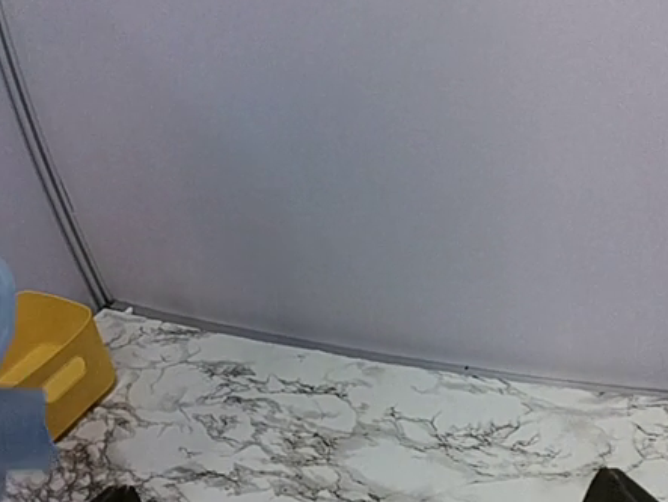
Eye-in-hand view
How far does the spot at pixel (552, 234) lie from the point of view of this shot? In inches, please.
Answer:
18.8 inches
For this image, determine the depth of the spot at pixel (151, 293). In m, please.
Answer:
0.899 meters
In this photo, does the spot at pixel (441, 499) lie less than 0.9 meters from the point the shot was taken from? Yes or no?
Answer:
yes
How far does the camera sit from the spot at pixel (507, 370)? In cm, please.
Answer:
58.0 centimeters
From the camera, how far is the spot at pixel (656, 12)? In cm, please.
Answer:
33.1 centimeters
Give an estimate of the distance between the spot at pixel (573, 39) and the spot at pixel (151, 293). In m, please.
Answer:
0.783 meters
